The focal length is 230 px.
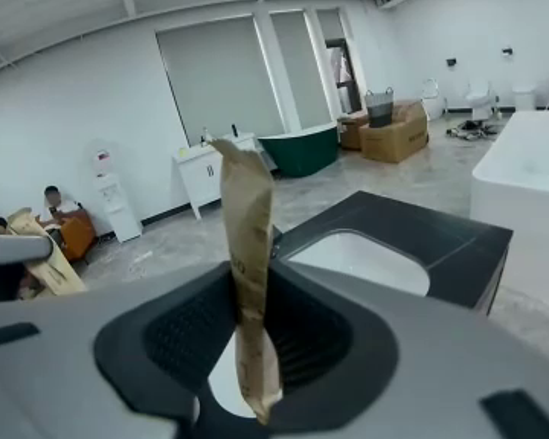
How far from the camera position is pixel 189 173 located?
8.184 ft

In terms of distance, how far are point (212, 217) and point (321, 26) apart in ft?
11.903

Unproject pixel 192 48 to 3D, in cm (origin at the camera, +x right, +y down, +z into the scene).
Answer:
(-110.2, -226.7, 239.6)

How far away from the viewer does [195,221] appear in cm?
267.7

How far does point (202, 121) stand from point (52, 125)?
199.3 centimetres

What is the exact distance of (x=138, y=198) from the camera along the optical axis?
2.736 meters

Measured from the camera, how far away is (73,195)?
2355mm

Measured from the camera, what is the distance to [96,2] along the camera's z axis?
1337mm

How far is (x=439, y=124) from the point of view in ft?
11.007

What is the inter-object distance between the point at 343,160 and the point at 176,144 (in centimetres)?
235.7

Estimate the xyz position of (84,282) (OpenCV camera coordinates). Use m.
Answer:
(-1.828, 0.747, 1.927)

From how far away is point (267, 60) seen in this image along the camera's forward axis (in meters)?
2.888

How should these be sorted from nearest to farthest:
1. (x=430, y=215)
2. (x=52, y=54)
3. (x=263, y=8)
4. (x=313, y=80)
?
(x=430, y=215) → (x=52, y=54) → (x=263, y=8) → (x=313, y=80)

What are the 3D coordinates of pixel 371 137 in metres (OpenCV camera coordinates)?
(1.264, -0.986, 2.728)

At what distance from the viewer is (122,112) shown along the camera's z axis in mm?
2280

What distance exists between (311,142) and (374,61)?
8.141ft

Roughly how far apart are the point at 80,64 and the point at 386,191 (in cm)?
385.1

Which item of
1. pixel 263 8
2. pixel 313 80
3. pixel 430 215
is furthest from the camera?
pixel 313 80

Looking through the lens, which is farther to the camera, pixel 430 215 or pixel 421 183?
pixel 421 183

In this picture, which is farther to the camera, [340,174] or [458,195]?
[340,174]

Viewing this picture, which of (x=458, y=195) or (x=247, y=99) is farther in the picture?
(x=247, y=99)

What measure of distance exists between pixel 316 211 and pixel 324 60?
9.088ft

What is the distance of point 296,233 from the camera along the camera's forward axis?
0.677m
